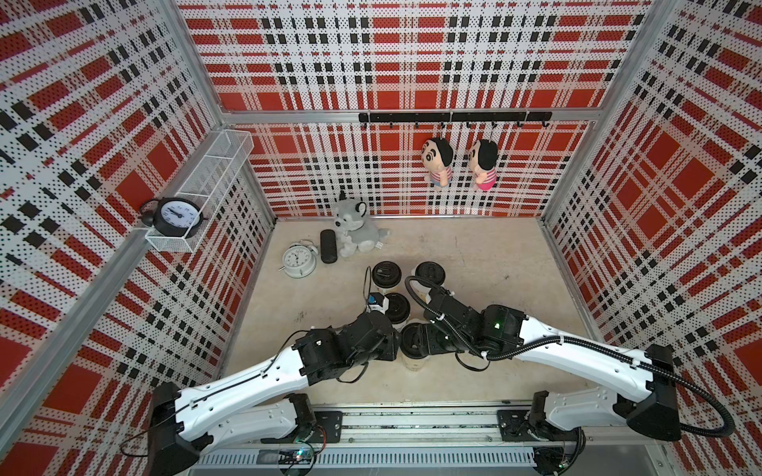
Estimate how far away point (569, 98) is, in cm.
89.4
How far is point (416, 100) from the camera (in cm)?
89.6
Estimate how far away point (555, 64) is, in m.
0.821
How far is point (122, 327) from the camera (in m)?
0.598
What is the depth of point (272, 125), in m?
0.953
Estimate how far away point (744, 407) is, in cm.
56.6
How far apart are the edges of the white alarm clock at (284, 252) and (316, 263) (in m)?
0.125
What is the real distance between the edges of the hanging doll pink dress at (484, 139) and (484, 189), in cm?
16.6
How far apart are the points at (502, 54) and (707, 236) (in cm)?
65.8
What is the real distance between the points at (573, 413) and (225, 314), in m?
0.993
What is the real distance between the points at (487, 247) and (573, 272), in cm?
33.6
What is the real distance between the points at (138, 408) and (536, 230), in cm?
134.7
